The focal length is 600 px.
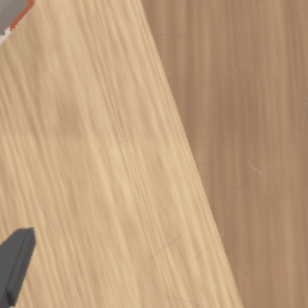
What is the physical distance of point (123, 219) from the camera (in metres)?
0.20

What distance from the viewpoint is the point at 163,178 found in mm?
202

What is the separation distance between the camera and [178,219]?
0.20 m

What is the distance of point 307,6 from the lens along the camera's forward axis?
0.736ft

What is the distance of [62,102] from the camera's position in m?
0.20

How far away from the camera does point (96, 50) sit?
208mm

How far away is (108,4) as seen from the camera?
0.21 meters

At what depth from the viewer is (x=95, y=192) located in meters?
0.20

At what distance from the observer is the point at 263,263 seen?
20.1 centimetres
